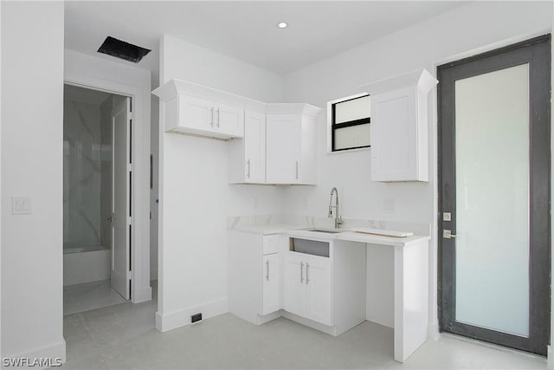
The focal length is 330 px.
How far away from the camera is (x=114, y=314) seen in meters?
3.41

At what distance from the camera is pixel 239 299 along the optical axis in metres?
3.37

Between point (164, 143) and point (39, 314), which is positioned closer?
point (39, 314)

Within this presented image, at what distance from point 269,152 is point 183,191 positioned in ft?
3.30

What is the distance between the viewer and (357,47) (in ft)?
11.2

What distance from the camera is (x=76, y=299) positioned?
3.88 m

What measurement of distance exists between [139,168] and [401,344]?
333 cm

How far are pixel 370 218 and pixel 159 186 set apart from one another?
2.10m

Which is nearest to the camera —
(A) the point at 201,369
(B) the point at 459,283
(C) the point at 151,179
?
(A) the point at 201,369

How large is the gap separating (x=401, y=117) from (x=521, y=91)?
2.88ft

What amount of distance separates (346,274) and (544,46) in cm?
234

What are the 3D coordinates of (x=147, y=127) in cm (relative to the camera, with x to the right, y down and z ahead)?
(-160, -71, 402)

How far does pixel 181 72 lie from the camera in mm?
3256

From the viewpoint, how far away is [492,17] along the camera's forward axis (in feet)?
8.32

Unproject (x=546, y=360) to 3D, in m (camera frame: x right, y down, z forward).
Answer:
(1.93, 1.26, 2.33)

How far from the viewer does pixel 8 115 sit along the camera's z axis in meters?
2.25

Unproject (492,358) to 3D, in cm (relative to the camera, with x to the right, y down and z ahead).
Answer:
(160, 129, 243)

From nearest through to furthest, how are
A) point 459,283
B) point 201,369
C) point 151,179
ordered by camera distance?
point 201,369
point 459,283
point 151,179

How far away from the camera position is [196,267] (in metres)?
3.31

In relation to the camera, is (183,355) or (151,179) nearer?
(183,355)

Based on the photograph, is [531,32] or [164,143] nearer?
[531,32]

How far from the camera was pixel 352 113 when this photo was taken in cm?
357

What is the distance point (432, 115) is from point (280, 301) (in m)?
2.26
